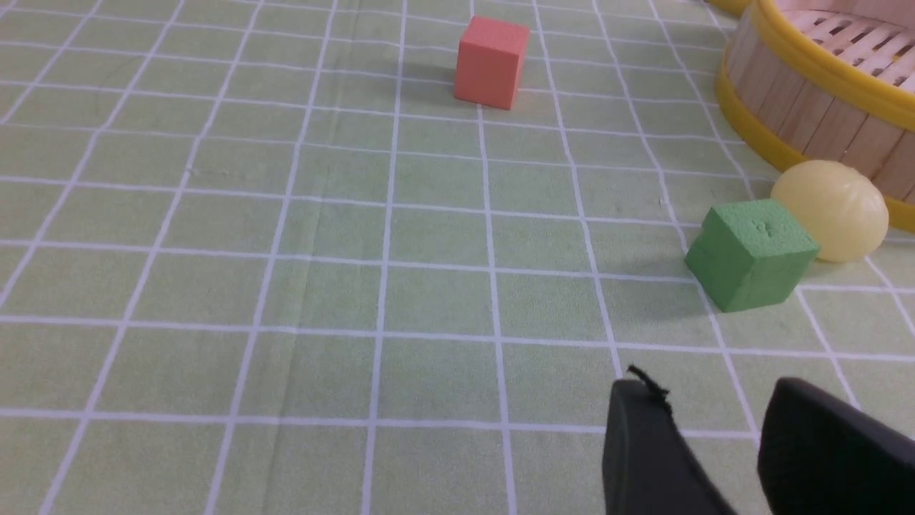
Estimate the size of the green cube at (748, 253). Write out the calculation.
Physical size ≈ 5.2 cm
Opposite edges: (709, 211), (787, 296)
Size in the image = sqrt((787 - 709)^2 + (296 - 211)^2) = 115 px
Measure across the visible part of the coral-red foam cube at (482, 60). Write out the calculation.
Physical size ≈ 3.7 cm
Opposite edges: (458, 55), (521, 69)
Size in the image = sqrt((521 - 458)^2 + (69 - 55)^2) = 65 px
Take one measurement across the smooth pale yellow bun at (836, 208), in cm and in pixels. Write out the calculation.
Physical size ≈ 5.2 cm
Opposite edges: (801, 163), (870, 252)
Size in the image = sqrt((870 - 801)^2 + (252 - 163)^2) = 113 px
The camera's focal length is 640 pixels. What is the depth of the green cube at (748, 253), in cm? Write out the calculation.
Distance from the camera = focal length * physical size / size in the image = 640 * 5.2 / 115 = 28.9 cm
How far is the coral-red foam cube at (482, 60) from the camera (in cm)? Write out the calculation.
Distance from the camera = focal length * physical size / size in the image = 640 * 3.7 / 65 = 36.4 cm
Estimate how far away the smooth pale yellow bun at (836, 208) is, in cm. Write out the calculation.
Distance from the camera = focal length * physical size / size in the image = 640 * 5.2 / 113 = 29.5 cm
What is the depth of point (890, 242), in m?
0.33
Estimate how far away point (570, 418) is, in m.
0.24
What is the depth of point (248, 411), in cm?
22.6
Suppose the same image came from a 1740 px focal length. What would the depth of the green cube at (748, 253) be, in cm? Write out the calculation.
Distance from the camera = focal length * physical size / size in the image = 1740 * 5.2 / 115 = 78.7 cm
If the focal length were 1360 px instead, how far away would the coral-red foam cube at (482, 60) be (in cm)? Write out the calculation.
Distance from the camera = focal length * physical size / size in the image = 1360 * 3.7 / 65 = 77.4 cm
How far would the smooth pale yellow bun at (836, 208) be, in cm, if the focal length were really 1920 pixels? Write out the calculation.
Distance from the camera = focal length * physical size / size in the image = 1920 * 5.2 / 113 = 88.4 cm
